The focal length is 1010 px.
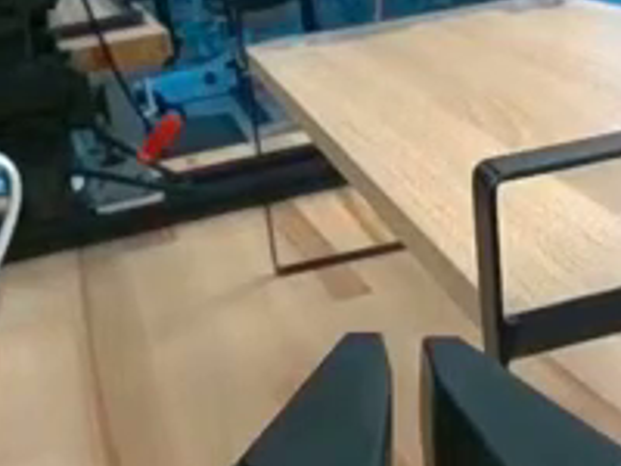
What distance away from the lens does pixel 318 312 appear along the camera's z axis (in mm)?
585

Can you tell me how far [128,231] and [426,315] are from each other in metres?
0.288

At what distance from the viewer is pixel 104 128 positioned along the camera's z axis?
777mm

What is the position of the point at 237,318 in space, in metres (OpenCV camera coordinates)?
(-0.042, 0.049, 0.593)

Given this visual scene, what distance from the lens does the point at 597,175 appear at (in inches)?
11.54

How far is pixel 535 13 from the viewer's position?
0.550 metres

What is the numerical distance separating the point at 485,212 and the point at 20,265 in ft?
1.899

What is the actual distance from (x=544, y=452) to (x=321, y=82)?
404mm

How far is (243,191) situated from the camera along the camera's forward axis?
0.776 m

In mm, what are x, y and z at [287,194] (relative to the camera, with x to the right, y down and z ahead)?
(-17, -31, 784)

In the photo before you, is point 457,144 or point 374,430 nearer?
point 374,430

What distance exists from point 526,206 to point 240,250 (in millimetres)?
431

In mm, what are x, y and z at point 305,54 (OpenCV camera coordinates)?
(-2, -97, 545)

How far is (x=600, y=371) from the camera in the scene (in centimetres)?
47.0

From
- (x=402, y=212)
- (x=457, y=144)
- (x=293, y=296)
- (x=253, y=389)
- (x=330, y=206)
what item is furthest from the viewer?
(x=330, y=206)

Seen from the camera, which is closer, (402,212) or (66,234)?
(402,212)

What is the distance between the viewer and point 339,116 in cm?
41.0

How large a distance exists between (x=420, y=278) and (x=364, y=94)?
194mm

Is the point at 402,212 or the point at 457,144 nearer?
the point at 402,212

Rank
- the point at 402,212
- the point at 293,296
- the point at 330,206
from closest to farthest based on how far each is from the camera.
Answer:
the point at 402,212 → the point at 293,296 → the point at 330,206

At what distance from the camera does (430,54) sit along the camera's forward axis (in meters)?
0.493

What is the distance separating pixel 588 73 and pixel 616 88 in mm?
29

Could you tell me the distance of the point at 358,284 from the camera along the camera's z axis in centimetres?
61.4
